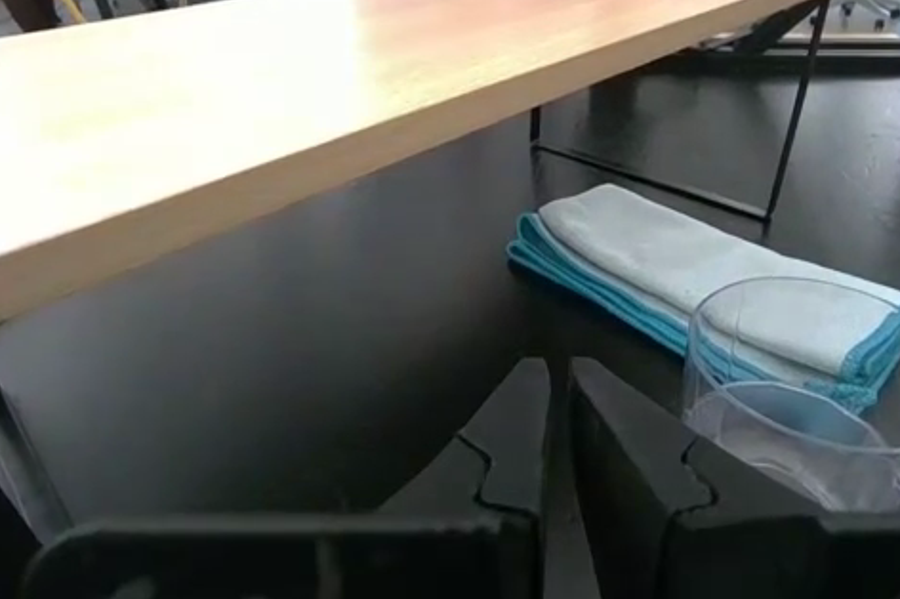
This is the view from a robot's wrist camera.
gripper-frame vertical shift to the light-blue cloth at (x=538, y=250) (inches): down by 1.9
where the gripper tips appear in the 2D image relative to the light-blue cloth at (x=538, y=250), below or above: below
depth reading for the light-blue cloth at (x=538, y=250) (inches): 14.0
